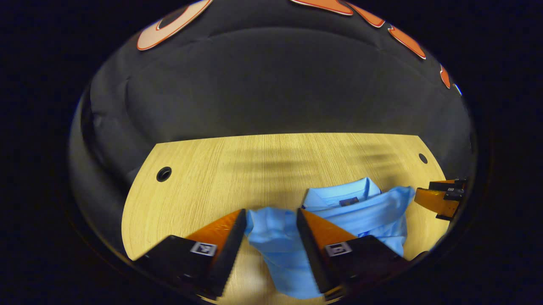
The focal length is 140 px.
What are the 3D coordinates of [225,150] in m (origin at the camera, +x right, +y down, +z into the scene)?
(-0.120, -0.018, 0.343)

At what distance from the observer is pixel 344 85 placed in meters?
0.245

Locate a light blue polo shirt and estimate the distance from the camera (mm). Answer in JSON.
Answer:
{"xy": [365, 212], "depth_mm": 199}

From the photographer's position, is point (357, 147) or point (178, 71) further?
point (357, 147)

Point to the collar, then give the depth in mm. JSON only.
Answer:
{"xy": [339, 195], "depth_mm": 238}

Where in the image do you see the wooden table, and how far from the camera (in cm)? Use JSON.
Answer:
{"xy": [203, 187], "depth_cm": 26.9}

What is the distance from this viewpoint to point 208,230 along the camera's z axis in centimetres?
9.0

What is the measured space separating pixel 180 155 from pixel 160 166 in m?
0.084

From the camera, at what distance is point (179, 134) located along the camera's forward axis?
0.351 meters

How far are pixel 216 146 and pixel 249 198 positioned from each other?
0.194 m

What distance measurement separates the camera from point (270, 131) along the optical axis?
0.365 meters

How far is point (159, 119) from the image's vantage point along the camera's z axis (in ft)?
0.957

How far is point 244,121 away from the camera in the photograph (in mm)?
335

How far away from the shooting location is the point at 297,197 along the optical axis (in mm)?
248

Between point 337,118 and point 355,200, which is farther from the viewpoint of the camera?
point 337,118

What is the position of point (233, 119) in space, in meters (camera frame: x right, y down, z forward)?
(-0.096, -0.106, 0.327)

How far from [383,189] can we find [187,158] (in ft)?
1.728

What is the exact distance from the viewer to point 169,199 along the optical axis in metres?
0.242

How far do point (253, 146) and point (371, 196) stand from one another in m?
0.319

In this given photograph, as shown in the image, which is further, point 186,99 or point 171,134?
point 171,134
